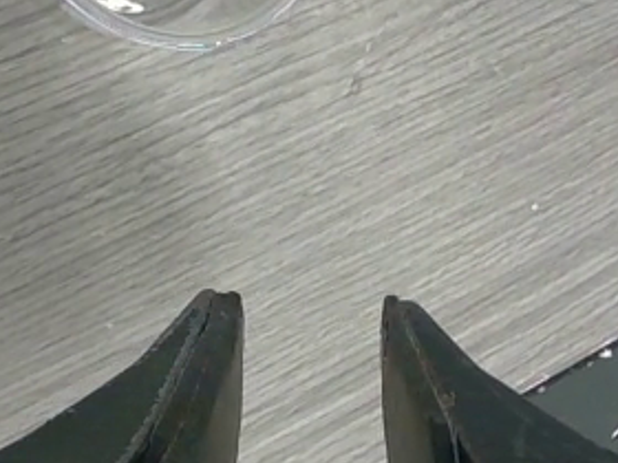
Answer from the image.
Depth difference? the surface at (389, 214) vs. the surface at (396, 400). Tell me briefly. The surface at (389, 214) is farther from the camera than the surface at (396, 400) by 0.139 m.
Work out how far the surface at (396, 400) is from the surface at (122, 166). Tell me briefly. The straight-line distance between the surface at (396, 400) and the surface at (122, 166) is 0.132 m.
What's the camera depth reading for the surface at (486, 203)? Tell me briefly. The surface at (486, 203) appears at a camera distance of 0.265 m.
How far is it from the surface at (292, 208) over to the surface at (475, 142)? Tell me briefly. The real-world distance between the surface at (292, 208) and the surface at (475, 142) is approximately 0.060 m.
Need depth of the surface at (239, 18) from the camera. Tell me briefly. In this image, the depth of the surface at (239, 18) is roughly 0.229 m.
Guess how far the surface at (475, 142) is from the lens. Tell me briefly. Looking through the camera, the surface at (475, 142) is about 0.259 m away.
